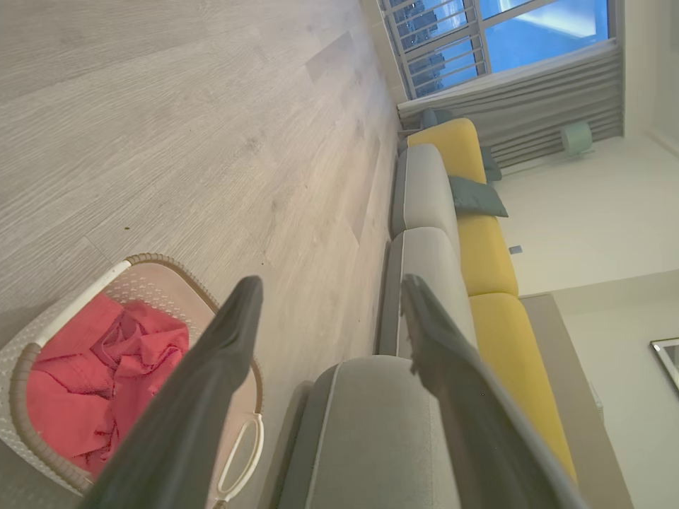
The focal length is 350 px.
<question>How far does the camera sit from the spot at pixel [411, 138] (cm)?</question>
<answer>322 cm</answer>
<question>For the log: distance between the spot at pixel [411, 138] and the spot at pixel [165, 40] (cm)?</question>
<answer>279 cm</answer>
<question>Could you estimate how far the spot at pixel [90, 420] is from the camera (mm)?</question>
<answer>386 mm</answer>
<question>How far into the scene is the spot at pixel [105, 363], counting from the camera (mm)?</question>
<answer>423 mm</answer>
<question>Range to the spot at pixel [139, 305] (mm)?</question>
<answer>470 mm</answer>
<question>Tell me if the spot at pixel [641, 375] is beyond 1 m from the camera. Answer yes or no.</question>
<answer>yes</answer>
